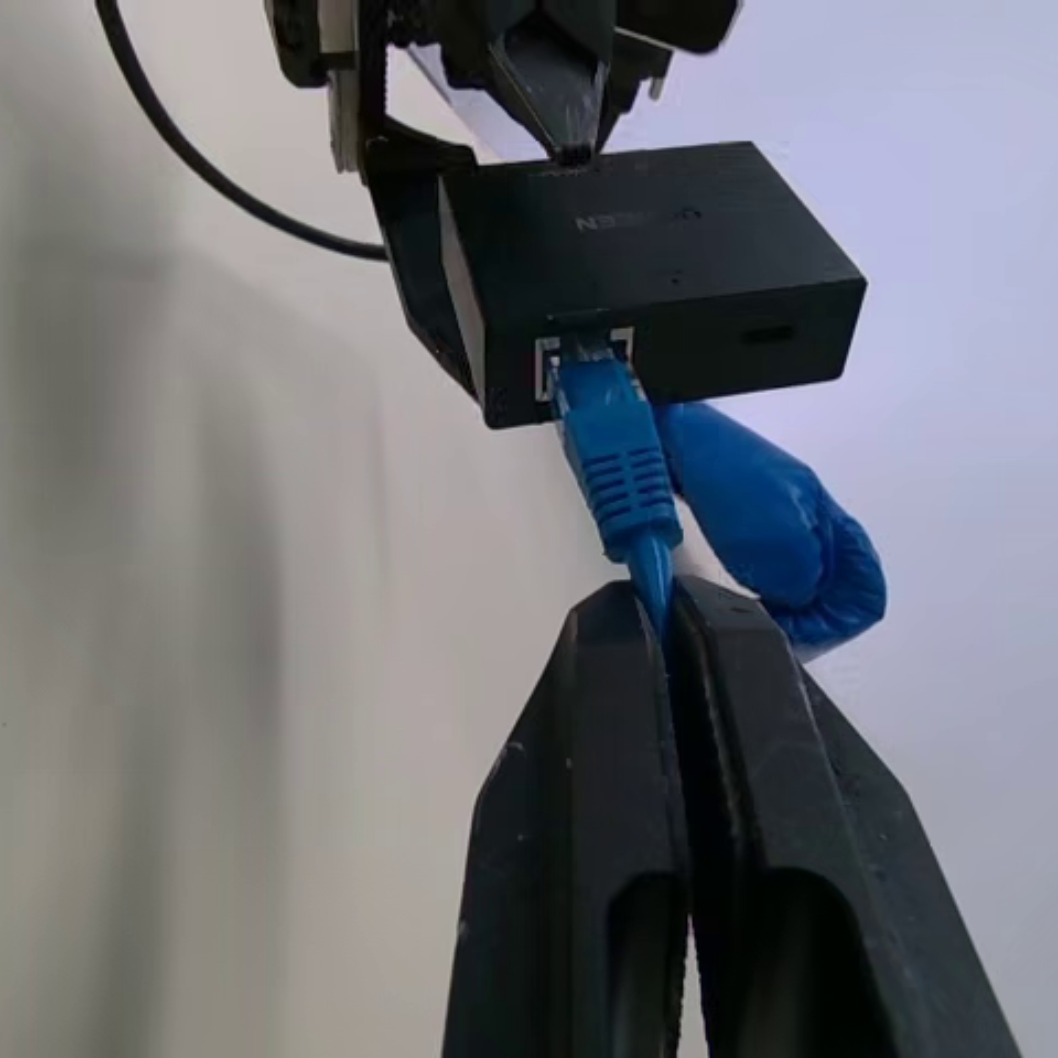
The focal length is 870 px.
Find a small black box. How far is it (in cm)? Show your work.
Pixel: (682, 252)
Opposite edges: (454, 302), (838, 247)
Span in pixels = √((838 − 454)² + (302 − 247)²) = 388 px
True span ≈ 6.5 cm
Distance = focal length × true span / span in pixels = 870 × 6.5 / 388 = 14.6 cm
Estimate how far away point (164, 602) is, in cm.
21.8
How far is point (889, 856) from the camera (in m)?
0.062
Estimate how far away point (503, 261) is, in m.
0.143
